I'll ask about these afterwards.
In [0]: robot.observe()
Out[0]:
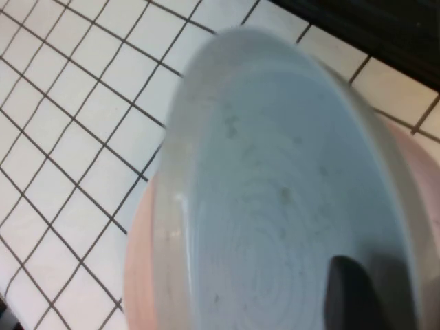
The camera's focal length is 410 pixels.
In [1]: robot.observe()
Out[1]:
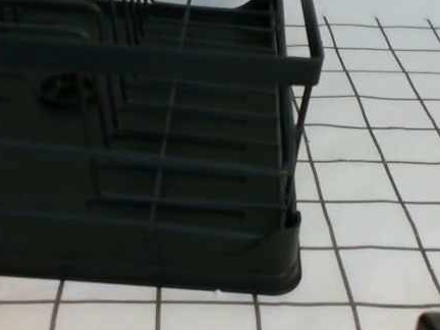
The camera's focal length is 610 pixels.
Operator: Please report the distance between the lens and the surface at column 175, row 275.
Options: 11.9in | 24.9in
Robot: 11.9in
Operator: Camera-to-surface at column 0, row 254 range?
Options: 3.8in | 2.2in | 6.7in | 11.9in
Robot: 11.9in
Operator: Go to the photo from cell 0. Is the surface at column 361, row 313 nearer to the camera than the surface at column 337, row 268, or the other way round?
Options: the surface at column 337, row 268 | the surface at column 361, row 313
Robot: the surface at column 361, row 313
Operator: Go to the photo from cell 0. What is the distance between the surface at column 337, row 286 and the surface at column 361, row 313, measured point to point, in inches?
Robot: 0.5in
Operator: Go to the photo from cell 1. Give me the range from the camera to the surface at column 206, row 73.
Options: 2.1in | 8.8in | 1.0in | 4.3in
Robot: 8.8in
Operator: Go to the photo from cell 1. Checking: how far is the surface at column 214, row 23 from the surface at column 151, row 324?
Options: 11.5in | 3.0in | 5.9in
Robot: 11.5in
